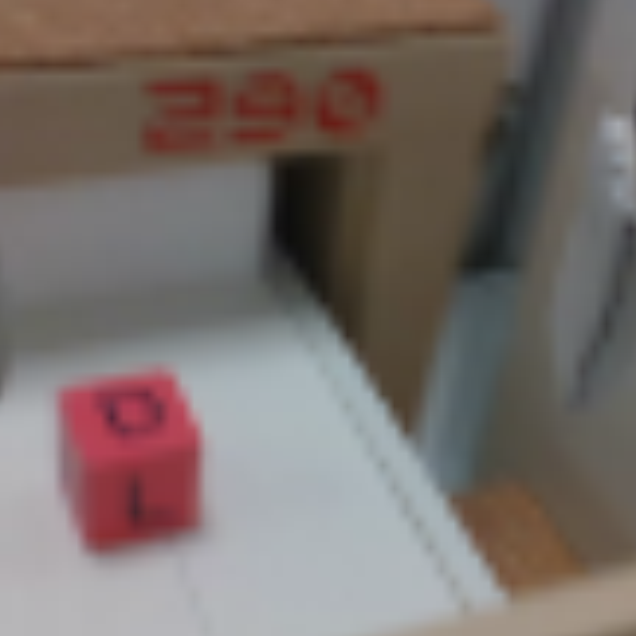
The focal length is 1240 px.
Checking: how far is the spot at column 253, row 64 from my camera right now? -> 39.0 cm
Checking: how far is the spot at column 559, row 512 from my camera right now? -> 53.0 cm
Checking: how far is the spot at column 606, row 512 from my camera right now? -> 49.8 cm
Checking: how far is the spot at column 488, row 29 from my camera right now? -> 42.6 cm
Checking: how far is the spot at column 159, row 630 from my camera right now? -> 34.2 cm
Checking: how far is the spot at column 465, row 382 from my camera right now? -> 106.7 cm
